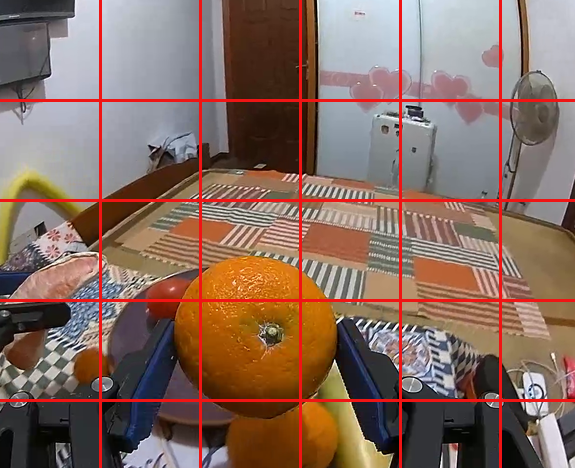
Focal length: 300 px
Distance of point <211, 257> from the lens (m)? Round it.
0.73 meters

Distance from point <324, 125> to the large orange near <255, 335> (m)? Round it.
2.07 meters

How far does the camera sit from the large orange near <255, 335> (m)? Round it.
0.09 meters

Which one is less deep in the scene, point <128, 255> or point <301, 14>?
Point <128, 255>

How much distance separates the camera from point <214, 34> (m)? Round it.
2.34 meters

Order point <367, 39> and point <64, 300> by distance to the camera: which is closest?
Point <64, 300>

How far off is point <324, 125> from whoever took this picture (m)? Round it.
1.99 meters

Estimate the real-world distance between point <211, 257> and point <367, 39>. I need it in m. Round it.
1.77 meters

